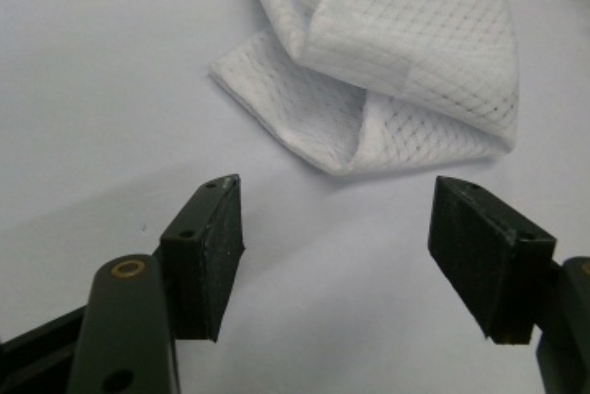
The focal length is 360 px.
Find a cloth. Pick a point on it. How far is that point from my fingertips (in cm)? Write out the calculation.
Where the fingertips would meet: pixel (333, 203), depth ≈ 11.2 cm
Cloth: pixel (374, 81), depth ≈ 14.4 cm
Forward = object depth − fingertip depth = 14.4 − 11.2 = 3.2 cm
Right of the fingertips ≈ 2.0 cm
Down from the fingertips ≈ -4.9 cm
Total distance = √(forward² + right² + down²) = √(3.2² + 2.0² + (-4.9)²) = 6.2 cm
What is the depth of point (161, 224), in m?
0.12
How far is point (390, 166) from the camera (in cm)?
15.7
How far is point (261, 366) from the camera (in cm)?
11.6
